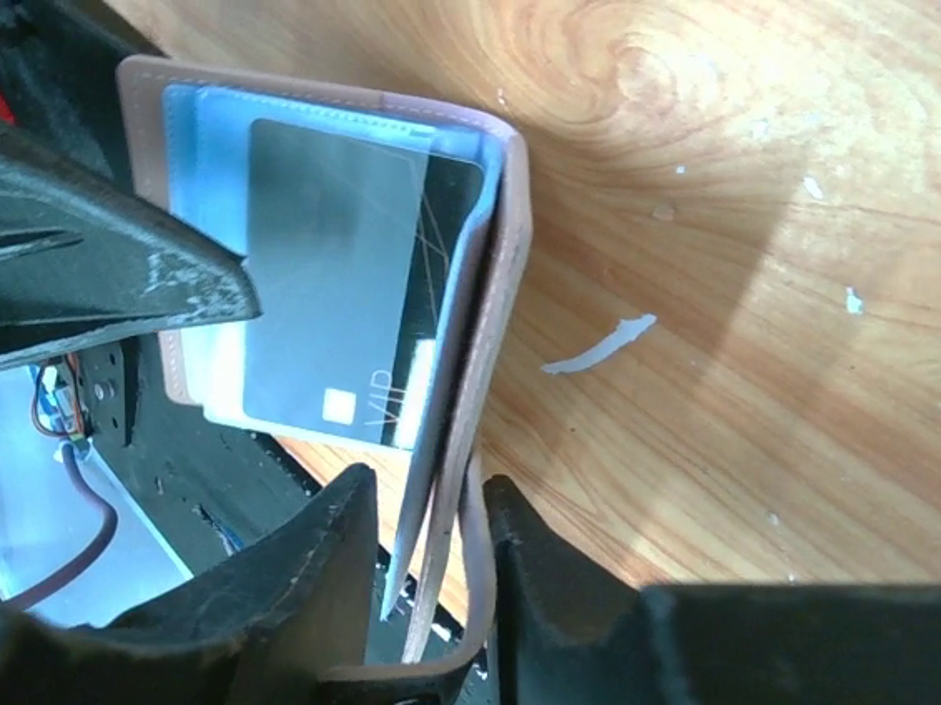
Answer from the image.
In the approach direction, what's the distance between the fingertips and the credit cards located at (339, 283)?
~2.0 inches.

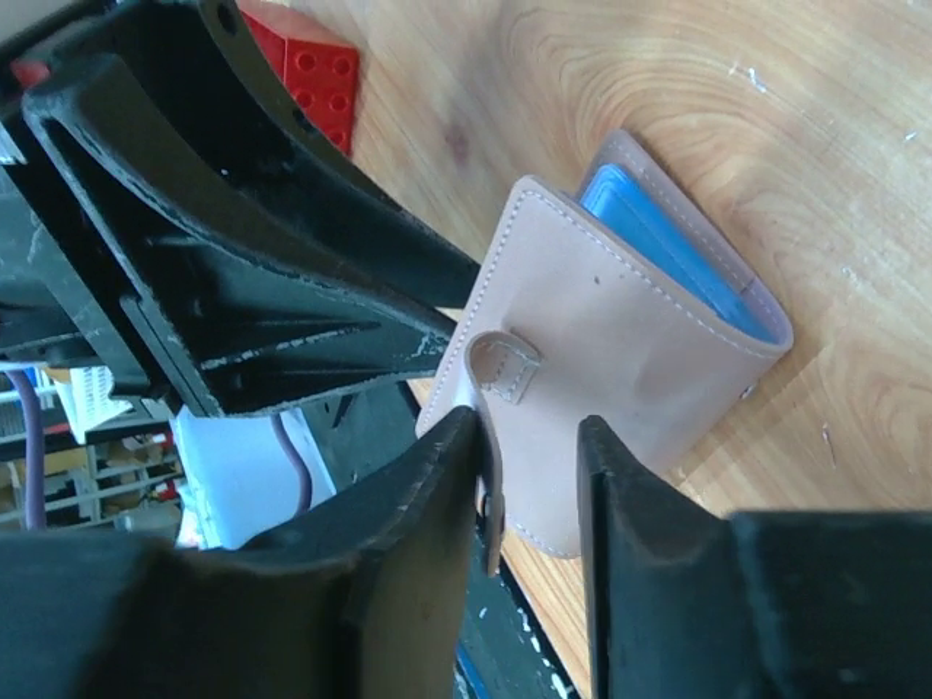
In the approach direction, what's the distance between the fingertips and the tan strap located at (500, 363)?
~0.9 inches.

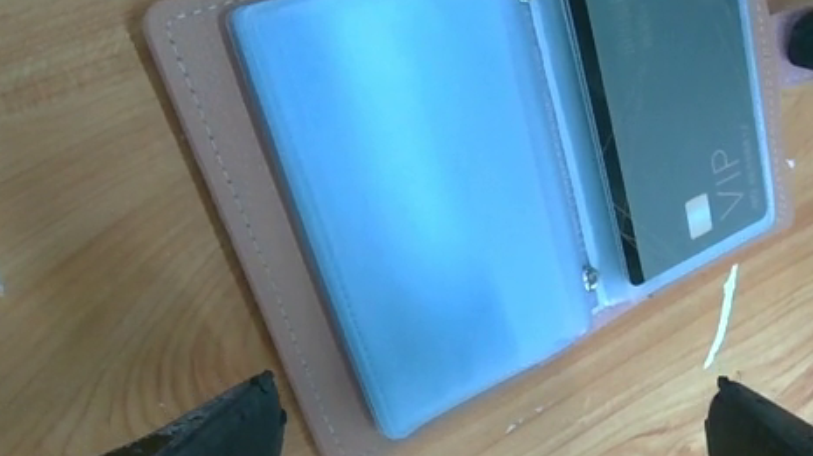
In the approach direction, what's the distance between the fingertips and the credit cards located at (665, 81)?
~3.4 inches.

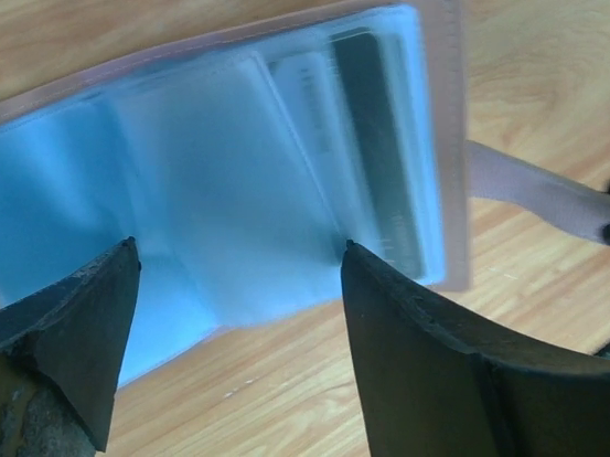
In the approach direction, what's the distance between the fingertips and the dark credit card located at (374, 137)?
~0.6 inches.

